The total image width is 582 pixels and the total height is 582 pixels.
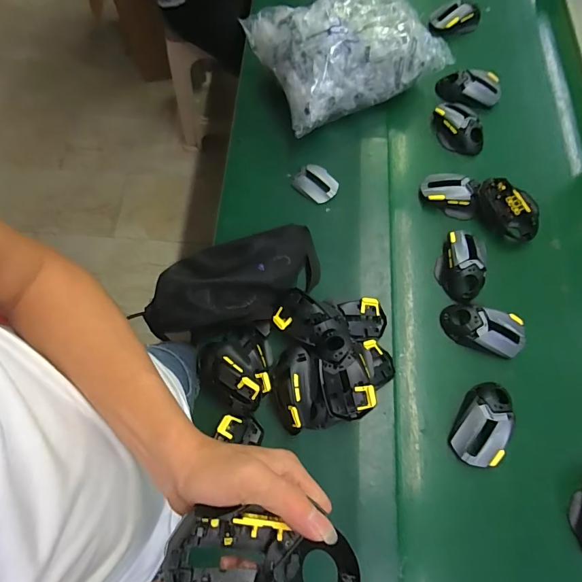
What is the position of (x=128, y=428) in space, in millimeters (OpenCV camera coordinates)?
(-122, 103, 294)

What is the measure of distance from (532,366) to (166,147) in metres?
1.463

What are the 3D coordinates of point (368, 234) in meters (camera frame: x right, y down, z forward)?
(0.131, -0.095, 0.659)

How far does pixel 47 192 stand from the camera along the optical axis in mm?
1540

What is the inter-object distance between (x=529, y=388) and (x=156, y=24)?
174.2 cm

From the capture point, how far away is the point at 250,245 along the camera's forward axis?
0.628m

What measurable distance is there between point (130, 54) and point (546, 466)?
1.980 m

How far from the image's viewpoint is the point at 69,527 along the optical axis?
27.3cm

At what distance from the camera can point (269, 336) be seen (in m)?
0.603

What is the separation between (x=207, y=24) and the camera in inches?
41.50

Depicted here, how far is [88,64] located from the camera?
171.3 centimetres

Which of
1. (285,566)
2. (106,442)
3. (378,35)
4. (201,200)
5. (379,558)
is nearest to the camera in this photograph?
(285,566)

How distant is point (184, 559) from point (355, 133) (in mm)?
706

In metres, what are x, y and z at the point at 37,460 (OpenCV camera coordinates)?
(-0.168, 0.113, 0.261)

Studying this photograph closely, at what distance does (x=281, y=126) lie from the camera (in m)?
0.735

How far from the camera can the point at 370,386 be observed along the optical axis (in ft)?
1.630

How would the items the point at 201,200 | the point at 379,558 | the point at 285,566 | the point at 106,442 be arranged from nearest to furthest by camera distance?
the point at 285,566, the point at 106,442, the point at 379,558, the point at 201,200

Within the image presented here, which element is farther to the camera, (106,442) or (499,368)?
(499,368)

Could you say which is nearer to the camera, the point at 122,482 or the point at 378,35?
the point at 122,482

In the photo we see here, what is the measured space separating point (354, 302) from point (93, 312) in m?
0.367

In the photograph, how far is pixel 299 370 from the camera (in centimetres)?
53.3

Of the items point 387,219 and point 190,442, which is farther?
point 387,219

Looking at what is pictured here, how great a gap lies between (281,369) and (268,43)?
0.577m
